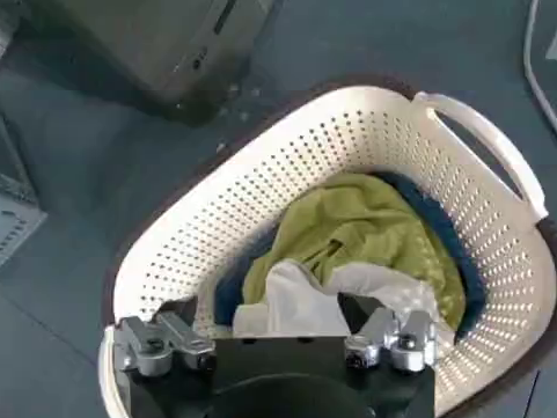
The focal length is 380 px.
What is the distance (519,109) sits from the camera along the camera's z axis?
0.649 meters

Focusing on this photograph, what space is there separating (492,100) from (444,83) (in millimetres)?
85

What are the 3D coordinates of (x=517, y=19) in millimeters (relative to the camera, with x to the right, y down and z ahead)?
(411, -328, 690)

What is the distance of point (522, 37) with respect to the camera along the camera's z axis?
2.225ft

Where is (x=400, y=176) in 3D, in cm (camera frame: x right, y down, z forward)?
(17.8, -4.7, 57.5)

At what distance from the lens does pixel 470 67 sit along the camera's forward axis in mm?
695

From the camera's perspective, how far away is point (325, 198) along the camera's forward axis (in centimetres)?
57.4

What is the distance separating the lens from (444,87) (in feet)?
2.305

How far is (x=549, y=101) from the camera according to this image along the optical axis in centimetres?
63.6

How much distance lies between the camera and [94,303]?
812mm

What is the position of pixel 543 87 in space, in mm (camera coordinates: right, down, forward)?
(427, -196, 646)

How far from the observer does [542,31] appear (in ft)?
2.197

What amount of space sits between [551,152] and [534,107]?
0.267ft

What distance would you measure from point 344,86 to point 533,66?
406 mm

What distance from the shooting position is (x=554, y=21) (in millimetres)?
667
